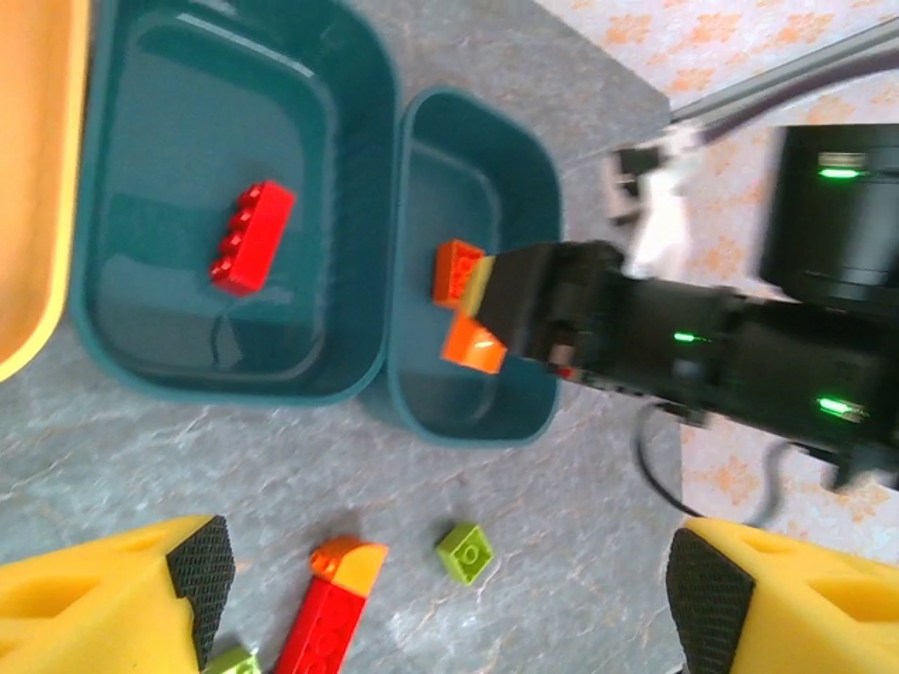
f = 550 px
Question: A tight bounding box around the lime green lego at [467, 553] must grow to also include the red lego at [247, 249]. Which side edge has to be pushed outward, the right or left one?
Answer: left

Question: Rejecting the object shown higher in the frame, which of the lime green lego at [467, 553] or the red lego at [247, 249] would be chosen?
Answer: the lime green lego

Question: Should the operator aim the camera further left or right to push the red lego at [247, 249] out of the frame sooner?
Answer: right

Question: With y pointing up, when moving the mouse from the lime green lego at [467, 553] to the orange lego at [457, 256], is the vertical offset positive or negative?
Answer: positive

